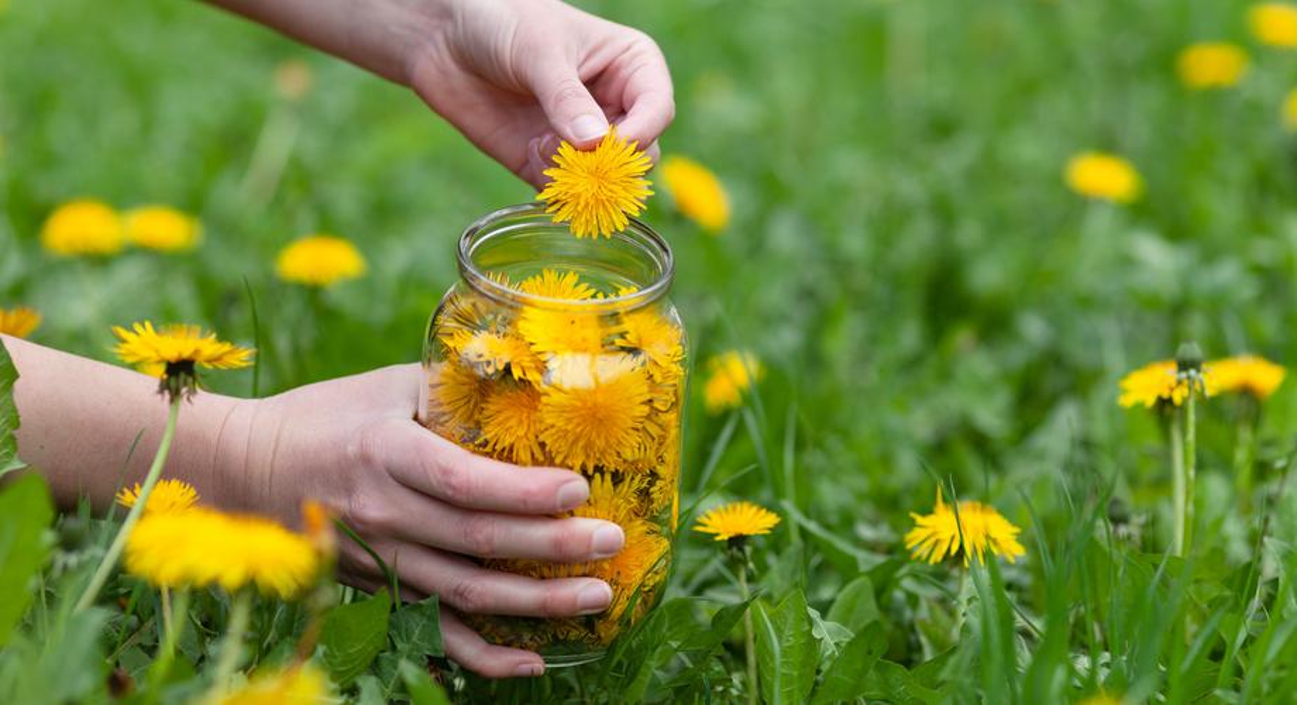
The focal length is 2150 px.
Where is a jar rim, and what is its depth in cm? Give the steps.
Position in the image: (605, 303)
Opposite edges: (456, 255), (673, 272)
Apparent size = sqrt((673 - 456)^2 + (272 - 255)^2) = 218 px
Actual size: about 7.9 cm
Distance = focal length * actual size / apparent size = 2150 * 7.9 / 218 = 77.9 cm
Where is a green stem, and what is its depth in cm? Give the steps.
Position in the image: (136, 511)
Opposite edges: (82, 609), (181, 395)
Apparent size = sqrt((181 - 82)^2 + (609 - 395)^2) = 236 px
Actual size: about 7.8 cm
Distance = focal length * actual size / apparent size = 2150 * 7.8 / 236 = 71.1 cm
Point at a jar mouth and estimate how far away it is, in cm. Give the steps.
Position in the image: (561, 255)
Opposite edges: (460, 247), (674, 272)
Apparent size = sqrt((674 - 460)^2 + (272 - 247)^2) = 215 px
Actual size: about 8.2 cm
Distance = focal length * actual size / apparent size = 2150 * 8.2 / 215 = 82.0 cm
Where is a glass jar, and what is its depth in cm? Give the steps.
Position in the image: (567, 395)
Opposite edges: (533, 205), (609, 640)
Apparent size = sqrt((609 - 533)^2 + (640 - 205)^2) = 442 px
Actual size: about 15.6 cm
Distance = focal length * actual size / apparent size = 2150 * 15.6 / 442 = 75.9 cm
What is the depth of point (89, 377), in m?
0.818
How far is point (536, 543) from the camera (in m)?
0.741
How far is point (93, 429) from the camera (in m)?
0.815
